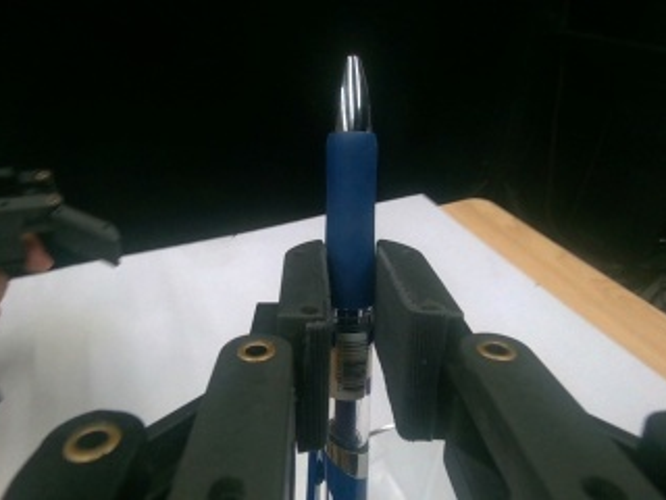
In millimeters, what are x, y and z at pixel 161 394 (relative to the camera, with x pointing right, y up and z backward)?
(-126, -106, -324)

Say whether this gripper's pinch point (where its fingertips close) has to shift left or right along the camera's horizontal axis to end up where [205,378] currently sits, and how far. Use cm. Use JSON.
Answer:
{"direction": "left", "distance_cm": 9.9}

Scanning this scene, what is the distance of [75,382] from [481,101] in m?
1.211

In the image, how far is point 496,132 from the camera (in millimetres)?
1339

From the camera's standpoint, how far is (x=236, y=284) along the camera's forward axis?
0.434m

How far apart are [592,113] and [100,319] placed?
1.485 meters

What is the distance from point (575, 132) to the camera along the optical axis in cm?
142.8

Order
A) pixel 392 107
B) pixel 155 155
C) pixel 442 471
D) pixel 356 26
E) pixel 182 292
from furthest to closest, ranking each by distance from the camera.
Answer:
pixel 392 107 > pixel 356 26 > pixel 155 155 > pixel 182 292 > pixel 442 471

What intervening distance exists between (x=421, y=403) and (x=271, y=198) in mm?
939

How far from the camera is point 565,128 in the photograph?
1412mm

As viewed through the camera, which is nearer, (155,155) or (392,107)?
(155,155)

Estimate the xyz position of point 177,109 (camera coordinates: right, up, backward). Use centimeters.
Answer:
(-27.7, 25.1, -78.8)

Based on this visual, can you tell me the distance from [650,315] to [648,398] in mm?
141

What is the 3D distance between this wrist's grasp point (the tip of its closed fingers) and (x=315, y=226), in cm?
41.7

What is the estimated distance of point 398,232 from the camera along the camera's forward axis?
522 mm

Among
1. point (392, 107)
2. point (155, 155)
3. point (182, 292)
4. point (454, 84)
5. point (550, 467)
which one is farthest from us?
point (454, 84)

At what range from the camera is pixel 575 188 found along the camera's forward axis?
1.532m

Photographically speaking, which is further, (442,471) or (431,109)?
(431,109)

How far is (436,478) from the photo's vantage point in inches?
11.18

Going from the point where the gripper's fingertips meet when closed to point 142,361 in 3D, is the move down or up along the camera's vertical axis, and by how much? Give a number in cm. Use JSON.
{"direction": "down", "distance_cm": 8.2}

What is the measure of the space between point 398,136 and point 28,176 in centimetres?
98.1

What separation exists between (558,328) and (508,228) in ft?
0.662

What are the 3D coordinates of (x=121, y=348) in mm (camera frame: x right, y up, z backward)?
(-173, -81, -358)

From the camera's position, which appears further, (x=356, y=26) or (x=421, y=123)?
(x=421, y=123)

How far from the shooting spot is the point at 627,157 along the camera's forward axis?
4.655 feet

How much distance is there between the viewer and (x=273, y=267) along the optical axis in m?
0.457

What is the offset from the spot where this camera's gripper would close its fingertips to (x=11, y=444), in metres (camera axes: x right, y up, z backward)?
(-0.214, -0.123, -0.171)
